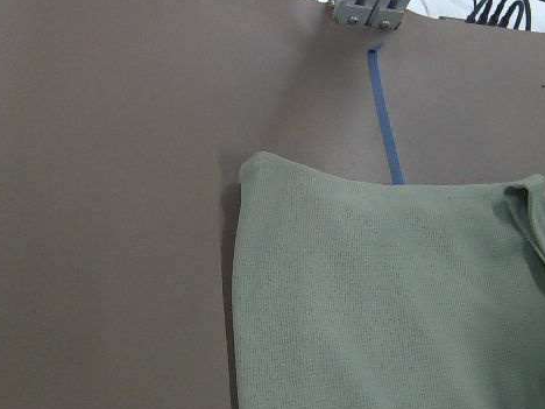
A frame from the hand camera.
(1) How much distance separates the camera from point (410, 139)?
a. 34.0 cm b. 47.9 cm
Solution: b.
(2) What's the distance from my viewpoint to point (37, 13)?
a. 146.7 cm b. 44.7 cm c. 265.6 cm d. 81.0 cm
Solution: b.
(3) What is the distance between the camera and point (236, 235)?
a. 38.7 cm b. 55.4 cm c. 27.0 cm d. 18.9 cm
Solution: a.
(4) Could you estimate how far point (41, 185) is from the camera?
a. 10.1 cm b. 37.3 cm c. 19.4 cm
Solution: b.
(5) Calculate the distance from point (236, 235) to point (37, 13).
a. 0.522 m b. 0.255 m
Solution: b.
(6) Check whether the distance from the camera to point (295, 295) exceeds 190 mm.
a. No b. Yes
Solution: b.
